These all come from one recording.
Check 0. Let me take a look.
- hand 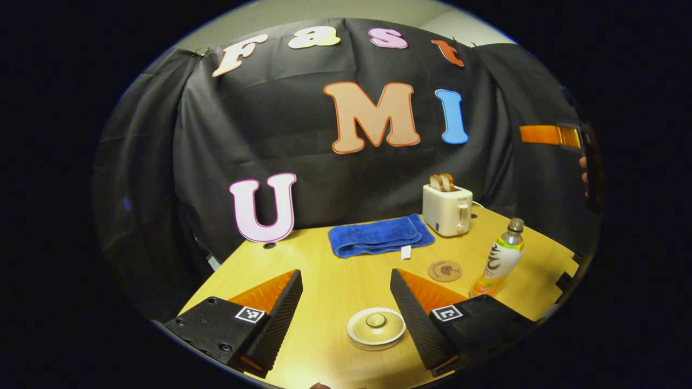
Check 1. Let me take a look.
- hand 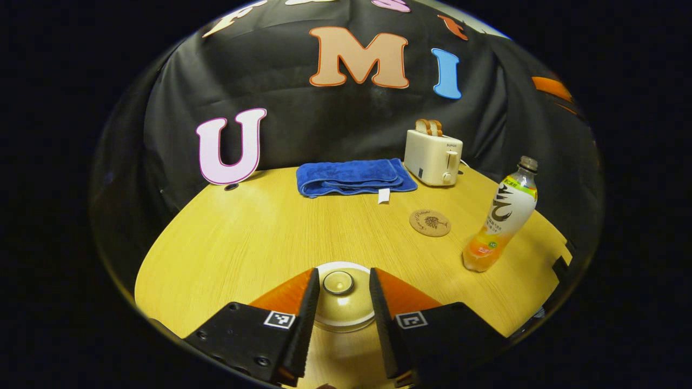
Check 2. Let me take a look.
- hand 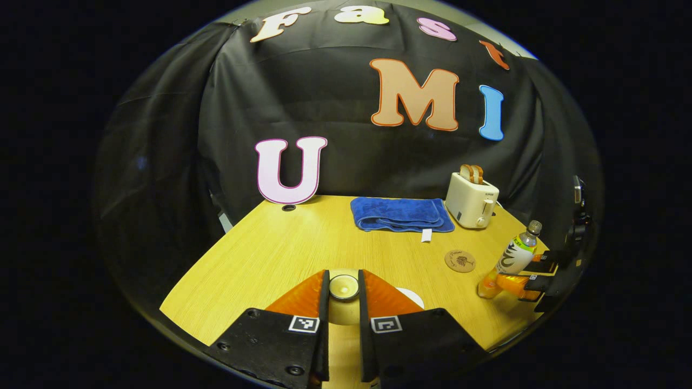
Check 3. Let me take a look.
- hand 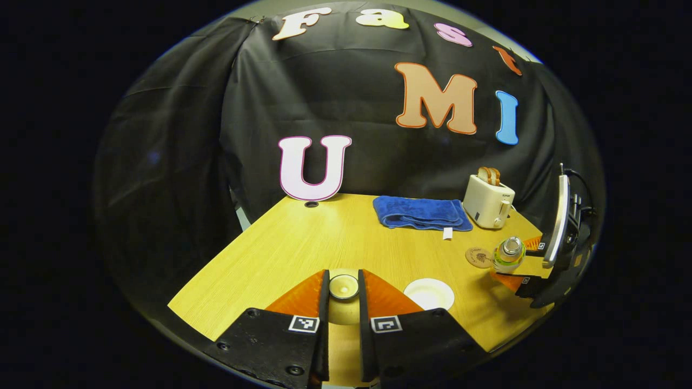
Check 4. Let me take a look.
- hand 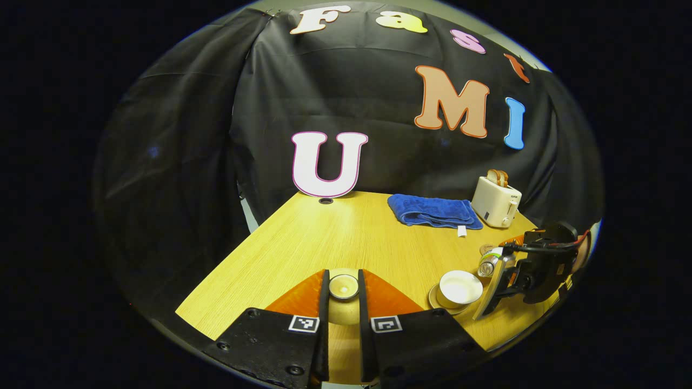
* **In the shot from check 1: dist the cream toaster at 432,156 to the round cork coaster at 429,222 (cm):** 21.1
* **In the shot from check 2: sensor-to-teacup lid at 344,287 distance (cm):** 12.1
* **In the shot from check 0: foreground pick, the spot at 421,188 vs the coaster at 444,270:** coaster at 444,270
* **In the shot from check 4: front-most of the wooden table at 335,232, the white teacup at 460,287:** white teacup
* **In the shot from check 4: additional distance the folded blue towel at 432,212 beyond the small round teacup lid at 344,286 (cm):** 39.7
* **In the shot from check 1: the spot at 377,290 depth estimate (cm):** 10.7
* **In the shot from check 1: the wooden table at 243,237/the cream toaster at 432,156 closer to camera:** wooden table
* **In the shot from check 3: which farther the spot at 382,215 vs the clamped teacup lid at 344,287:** spot at 382,215
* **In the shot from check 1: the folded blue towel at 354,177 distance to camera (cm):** 47.2
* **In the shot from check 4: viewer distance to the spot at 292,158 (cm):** 69.1
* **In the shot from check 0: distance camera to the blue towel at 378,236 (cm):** 52.5
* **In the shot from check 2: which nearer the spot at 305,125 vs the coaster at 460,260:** coaster at 460,260
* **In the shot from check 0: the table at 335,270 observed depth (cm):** 42.0
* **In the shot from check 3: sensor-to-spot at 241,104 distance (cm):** 55.3
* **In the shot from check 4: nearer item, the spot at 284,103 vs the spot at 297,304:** spot at 297,304
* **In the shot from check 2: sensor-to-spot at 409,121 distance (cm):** 52.0
